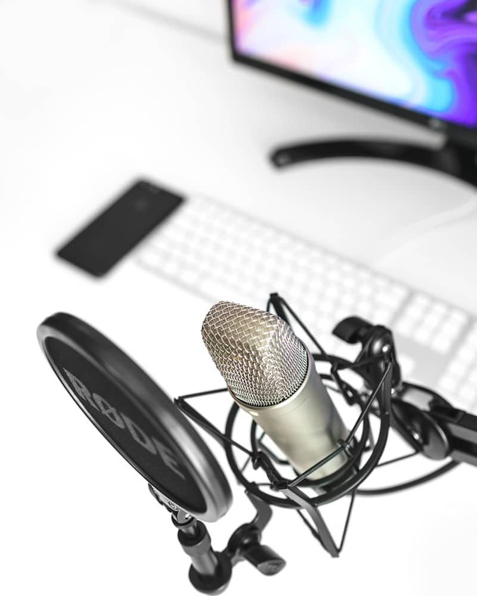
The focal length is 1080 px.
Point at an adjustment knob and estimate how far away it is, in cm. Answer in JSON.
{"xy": [263, 559], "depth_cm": 77.4}
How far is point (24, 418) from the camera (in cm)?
97.7
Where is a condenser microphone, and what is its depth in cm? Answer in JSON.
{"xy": [275, 384], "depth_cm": 62.6}
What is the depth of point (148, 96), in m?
1.341
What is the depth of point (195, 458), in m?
0.604
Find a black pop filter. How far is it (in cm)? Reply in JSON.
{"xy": [135, 416], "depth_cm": 61.6}
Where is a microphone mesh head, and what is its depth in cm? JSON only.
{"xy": [254, 353], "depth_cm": 60.7}
